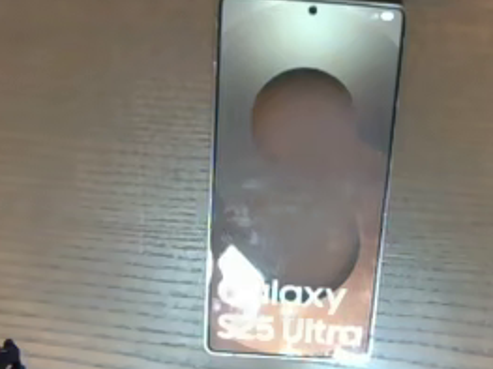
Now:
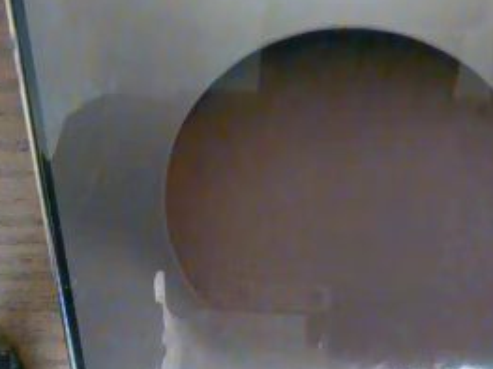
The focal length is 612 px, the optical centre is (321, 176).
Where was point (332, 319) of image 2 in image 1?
[297, 163]
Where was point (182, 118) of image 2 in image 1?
[256, 94]
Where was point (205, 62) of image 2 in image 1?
[265, 78]
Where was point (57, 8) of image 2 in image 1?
[225, 60]
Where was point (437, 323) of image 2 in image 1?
[330, 166]
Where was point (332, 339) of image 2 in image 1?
[296, 171]
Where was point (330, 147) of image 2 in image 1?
[299, 105]
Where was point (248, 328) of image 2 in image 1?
[269, 165]
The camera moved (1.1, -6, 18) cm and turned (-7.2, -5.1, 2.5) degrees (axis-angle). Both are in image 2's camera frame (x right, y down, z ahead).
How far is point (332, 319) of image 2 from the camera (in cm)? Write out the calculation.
In image 1: (297, 163)
Lens distortion: small
With the camera's turn undone = (297, 163) rotated by (7.2, 5.1, -2.5) degrees = (349, 85)
Shift in y = 85 - 319 = -234 px
Pixels from centre = 85 - 176 = -91 px
Depth = (focal length × move down - pixels from centre × move ahead) / shift = (612 × (-6) - (-91) × 18) / (-234) = (-3672 - (-1638)) / (-234) = -2034 / (-234) = 8.7 cm
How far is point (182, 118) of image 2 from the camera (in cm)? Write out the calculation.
In image 1: (256, 94)
Lens distortion: small
With the camera's turn undone = (256, 94) rotated by (7.2, 5.1, -2.5) degrees = (305, 16)
Shift in x = 305 - 182 = 123 px
Pixels from centre = 305 - 321 = -16 px
Depth = (focal length × move right - pixels from centre × move ahead) / shift = (612 × 1.1 - (-16) × 18) / 123 = (673.2 - (-288)) / 123 = 961.2 / 123 = 7.8 cm
